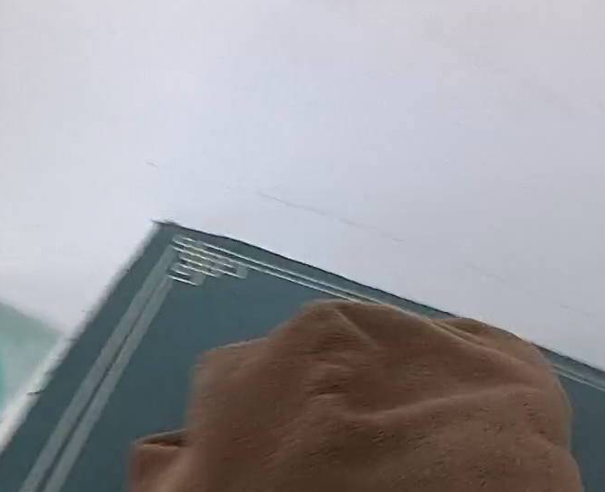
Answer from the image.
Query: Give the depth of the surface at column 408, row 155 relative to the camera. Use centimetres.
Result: 51.7
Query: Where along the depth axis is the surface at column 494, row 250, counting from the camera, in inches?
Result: 21.6
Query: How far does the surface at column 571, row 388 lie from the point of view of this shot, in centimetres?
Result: 52.7
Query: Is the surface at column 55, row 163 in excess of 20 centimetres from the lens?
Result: yes
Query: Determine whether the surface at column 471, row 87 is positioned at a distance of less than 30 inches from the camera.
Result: yes
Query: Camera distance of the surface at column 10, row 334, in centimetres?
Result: 60.3
